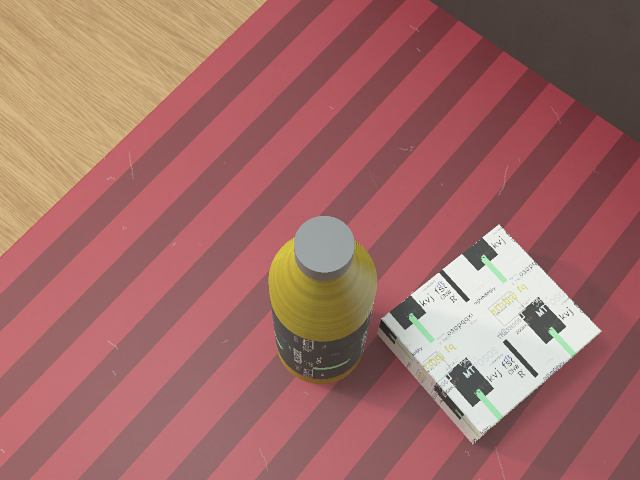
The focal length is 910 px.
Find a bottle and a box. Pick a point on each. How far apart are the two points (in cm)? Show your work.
Bottle: pixel (322, 300), depth ≈ 47.3 cm
Box: pixel (486, 332), depth ≈ 58.1 cm
Offset across the image ≈ 10.8 cm
Depth offset = 58.1 - 47.3 = 10.8 cm
Total distance = √(offset across the image² + depth offset²) = √(10.8² + 10.8²) = 15.3 cm
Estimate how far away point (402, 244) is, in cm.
64.4
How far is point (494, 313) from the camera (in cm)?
58.6
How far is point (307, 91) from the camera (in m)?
0.688
